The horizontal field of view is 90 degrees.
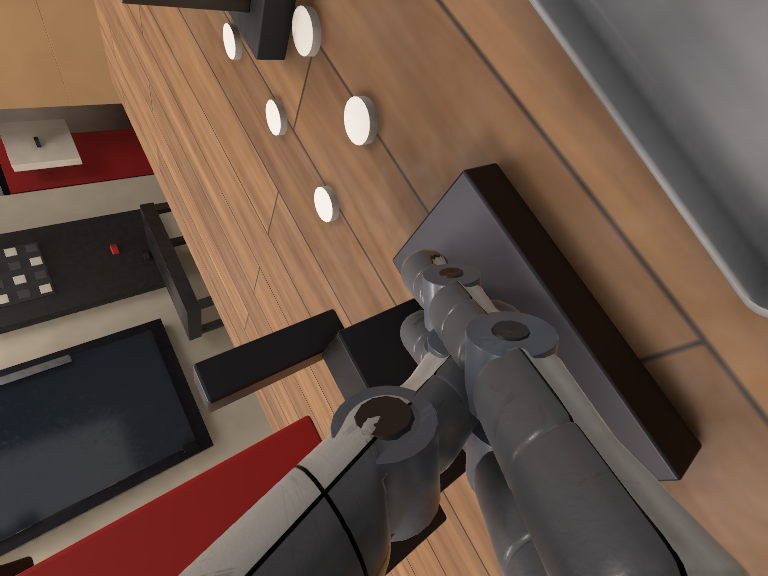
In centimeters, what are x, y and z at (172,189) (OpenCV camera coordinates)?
(-57.7, -26.9, 105.1)

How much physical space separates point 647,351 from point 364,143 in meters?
0.240

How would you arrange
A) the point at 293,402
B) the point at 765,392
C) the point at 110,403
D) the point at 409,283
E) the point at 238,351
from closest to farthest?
the point at 409,283, the point at 765,392, the point at 238,351, the point at 293,402, the point at 110,403

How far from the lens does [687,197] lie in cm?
13.7

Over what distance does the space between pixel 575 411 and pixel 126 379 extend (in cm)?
365.0

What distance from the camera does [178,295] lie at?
2.864m

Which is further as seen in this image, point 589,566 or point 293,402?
point 293,402

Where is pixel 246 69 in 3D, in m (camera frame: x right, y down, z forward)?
(-0.162, -0.257, 0.454)

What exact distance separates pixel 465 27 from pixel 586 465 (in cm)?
23.9

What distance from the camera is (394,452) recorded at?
0.064m

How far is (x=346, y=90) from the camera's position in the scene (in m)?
0.318

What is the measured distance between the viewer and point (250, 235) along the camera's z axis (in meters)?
0.640

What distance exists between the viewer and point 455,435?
2.99 inches

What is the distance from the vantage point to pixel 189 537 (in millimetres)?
161

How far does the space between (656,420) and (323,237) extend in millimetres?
341

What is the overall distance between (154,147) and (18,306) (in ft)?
9.451

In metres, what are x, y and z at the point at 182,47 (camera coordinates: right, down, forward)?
(-0.320, -0.381, 0.611)

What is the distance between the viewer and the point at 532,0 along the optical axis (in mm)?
152

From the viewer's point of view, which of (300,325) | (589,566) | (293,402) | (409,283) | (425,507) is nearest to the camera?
(589,566)

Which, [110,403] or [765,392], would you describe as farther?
[110,403]

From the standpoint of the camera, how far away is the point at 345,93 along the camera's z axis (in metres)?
0.320

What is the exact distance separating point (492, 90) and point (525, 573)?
0.731 ft

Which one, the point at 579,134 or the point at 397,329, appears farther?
the point at 397,329
